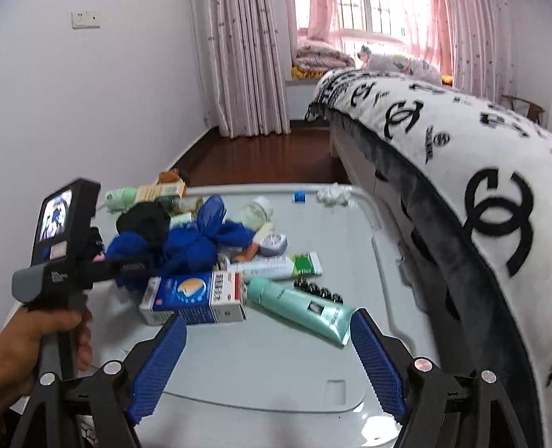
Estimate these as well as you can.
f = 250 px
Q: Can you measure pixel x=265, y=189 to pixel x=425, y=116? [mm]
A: 313
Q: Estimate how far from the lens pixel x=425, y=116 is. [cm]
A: 32.2
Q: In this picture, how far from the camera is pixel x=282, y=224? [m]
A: 0.390
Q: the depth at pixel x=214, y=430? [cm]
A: 15.7
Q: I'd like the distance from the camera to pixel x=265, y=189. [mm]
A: 469
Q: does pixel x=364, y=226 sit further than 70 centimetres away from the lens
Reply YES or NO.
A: NO
